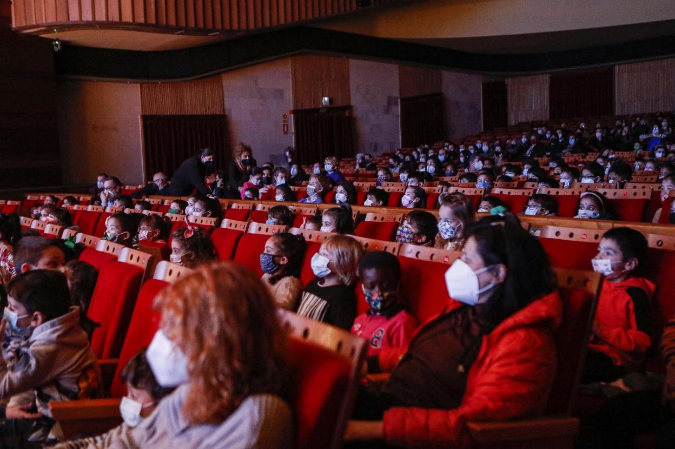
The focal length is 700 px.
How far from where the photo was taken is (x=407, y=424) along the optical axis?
67.8 inches

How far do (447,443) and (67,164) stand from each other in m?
13.0

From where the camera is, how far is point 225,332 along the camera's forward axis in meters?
1.33

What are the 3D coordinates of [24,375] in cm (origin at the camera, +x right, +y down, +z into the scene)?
(-97, 47, 216)

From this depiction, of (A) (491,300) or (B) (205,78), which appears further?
(B) (205,78)

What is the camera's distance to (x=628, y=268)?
2.56 metres

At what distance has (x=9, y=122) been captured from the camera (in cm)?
1178

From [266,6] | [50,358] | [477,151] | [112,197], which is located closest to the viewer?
[50,358]

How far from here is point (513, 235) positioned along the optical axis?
182 cm

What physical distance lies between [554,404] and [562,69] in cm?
2216

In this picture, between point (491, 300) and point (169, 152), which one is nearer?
point (491, 300)

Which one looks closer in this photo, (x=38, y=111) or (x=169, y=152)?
(x=38, y=111)

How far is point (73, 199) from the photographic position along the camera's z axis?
315 inches

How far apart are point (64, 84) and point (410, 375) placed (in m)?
12.9

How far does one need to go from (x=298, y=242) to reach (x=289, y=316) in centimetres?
154

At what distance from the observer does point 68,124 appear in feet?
43.9

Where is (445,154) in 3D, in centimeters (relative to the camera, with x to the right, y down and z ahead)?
(217, -140, 1389)

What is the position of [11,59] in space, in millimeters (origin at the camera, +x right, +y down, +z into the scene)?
(-5484, -2767, 11680)

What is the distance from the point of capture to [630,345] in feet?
7.52

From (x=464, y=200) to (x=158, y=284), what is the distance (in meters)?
1.66

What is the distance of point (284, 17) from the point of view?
40.6 ft

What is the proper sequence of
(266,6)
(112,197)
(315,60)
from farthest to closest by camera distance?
1. (315,60)
2. (266,6)
3. (112,197)

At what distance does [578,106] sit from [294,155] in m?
10.6
